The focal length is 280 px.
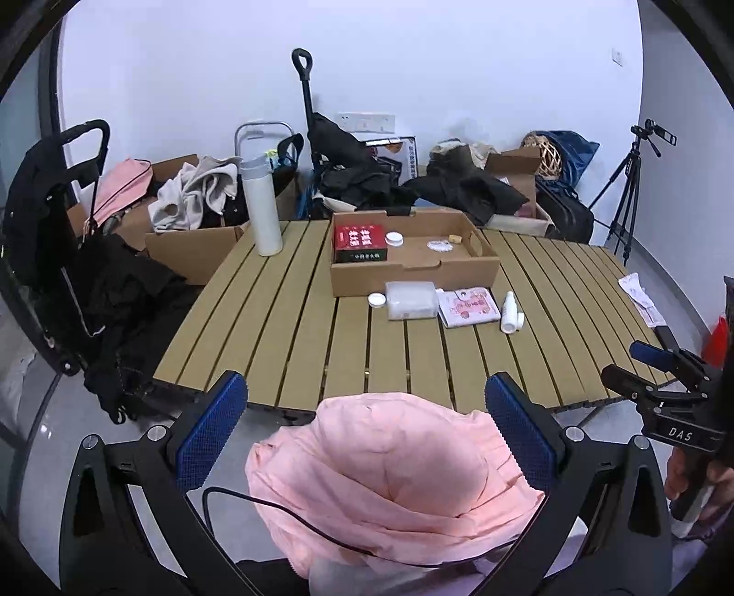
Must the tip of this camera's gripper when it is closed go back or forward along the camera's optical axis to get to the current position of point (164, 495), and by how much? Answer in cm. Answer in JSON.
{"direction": "back", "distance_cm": 9.1}

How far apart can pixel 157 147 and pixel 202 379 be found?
4.658 ft

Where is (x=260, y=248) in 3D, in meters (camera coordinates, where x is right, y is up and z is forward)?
(-0.232, 0.100, 0.601)

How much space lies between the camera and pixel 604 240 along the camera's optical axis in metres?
1.09

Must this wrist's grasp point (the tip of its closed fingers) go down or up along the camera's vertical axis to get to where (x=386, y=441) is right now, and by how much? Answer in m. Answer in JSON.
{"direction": "down", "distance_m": 0.103}

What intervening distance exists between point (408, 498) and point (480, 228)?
695 mm

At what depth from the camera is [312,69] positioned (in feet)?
2.91

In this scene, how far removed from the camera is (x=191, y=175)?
72.5 centimetres

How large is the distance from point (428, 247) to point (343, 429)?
1.566 ft

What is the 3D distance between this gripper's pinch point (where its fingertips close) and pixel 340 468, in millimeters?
177

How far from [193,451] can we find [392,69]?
1.26 metres

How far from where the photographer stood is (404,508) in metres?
0.20

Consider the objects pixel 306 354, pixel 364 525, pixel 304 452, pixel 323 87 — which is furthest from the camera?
pixel 323 87

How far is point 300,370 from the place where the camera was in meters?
0.39

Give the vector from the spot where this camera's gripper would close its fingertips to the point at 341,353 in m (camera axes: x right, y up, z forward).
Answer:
(-0.034, -0.055, 0.283)

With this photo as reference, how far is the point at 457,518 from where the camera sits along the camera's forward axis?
182 millimetres

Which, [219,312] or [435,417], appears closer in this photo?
[435,417]

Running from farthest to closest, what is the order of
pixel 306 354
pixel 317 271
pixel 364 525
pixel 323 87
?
1. pixel 323 87
2. pixel 317 271
3. pixel 306 354
4. pixel 364 525

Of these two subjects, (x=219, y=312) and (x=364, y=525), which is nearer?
(x=364, y=525)

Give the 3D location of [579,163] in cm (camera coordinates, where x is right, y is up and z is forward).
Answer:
(91.7, 54.9, 85.1)

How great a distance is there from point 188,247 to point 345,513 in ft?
2.69

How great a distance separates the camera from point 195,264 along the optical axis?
77.2 centimetres

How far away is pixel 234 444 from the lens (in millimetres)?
751

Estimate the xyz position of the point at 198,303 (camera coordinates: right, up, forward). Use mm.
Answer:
(-328, -21, 493)

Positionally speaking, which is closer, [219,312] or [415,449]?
[415,449]

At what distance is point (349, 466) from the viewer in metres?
0.24

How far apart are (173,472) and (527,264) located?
28.07 inches
